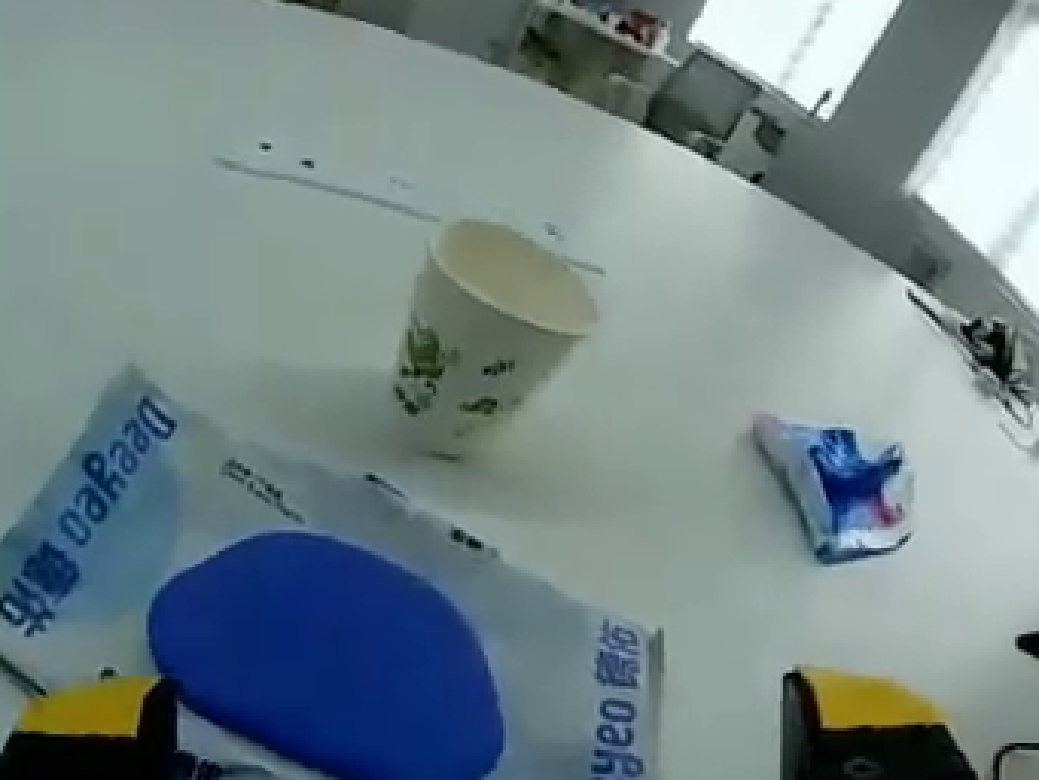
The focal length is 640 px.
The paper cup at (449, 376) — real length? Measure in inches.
About 3.5 in
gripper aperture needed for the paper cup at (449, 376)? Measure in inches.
About 2.4 in
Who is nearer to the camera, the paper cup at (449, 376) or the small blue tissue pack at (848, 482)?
The paper cup
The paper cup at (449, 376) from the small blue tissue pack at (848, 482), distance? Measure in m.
About 0.285 m
